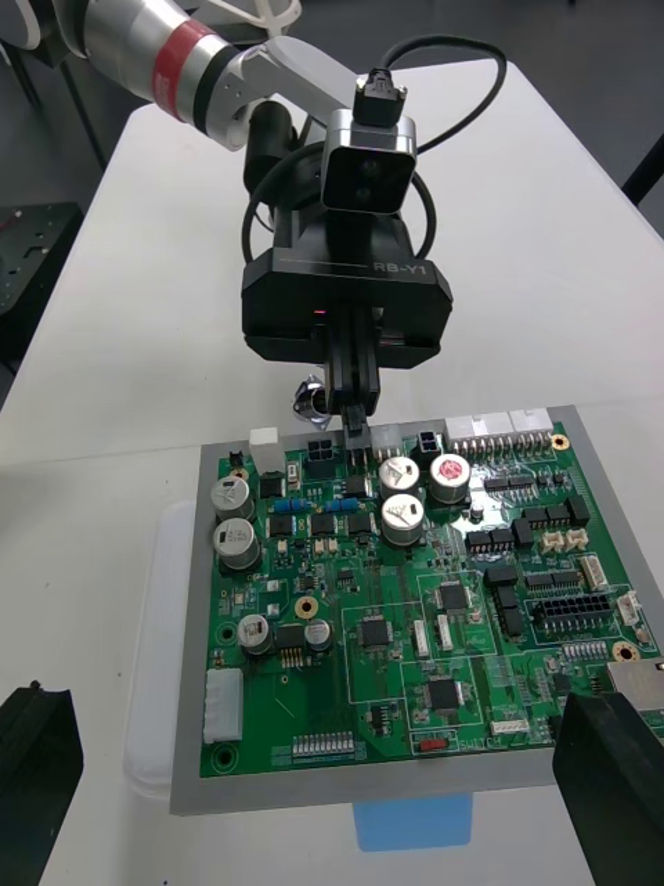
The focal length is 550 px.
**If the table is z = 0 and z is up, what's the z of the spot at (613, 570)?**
Around 0.149 meters

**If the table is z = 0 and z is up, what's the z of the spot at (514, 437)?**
Around 0.157 meters

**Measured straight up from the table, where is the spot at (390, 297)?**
Around 0.181 meters

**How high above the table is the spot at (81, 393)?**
Around 0.000 meters

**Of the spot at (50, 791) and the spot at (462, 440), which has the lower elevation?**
The spot at (462, 440)

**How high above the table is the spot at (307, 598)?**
Around 0.148 meters

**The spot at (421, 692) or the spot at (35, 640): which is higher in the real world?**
The spot at (421, 692)

